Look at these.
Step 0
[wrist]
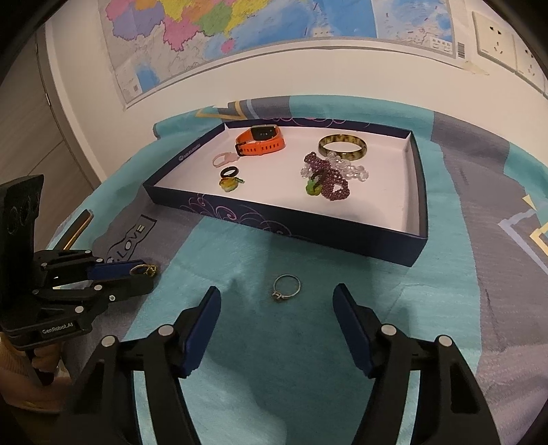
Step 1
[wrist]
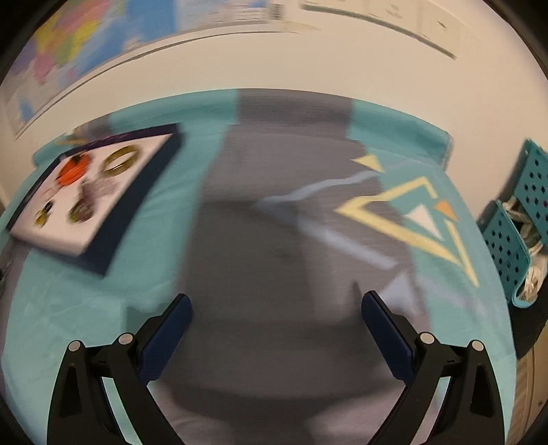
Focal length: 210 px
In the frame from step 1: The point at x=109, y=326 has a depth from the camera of 9.7 centimetres.
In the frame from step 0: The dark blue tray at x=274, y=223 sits 15.8 centimetres from the camera.
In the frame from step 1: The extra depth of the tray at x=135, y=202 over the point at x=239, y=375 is 6.4 centimetres.
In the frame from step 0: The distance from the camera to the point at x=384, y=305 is 11.4 centimetres.
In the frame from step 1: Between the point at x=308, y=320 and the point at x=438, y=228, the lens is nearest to the point at x=308, y=320.
